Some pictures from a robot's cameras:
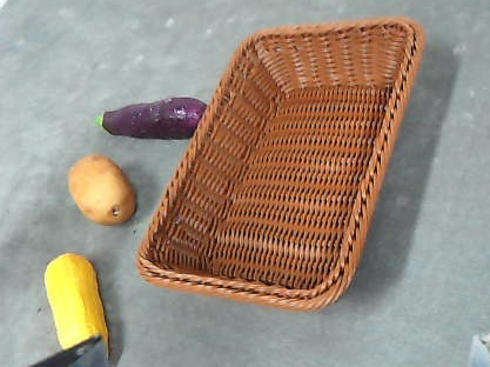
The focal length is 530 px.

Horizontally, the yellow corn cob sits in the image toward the left.
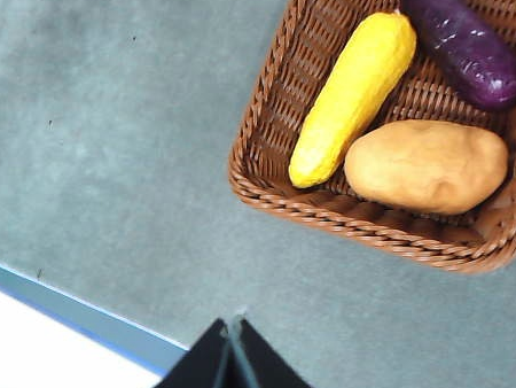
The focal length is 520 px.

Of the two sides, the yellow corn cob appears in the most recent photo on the right.
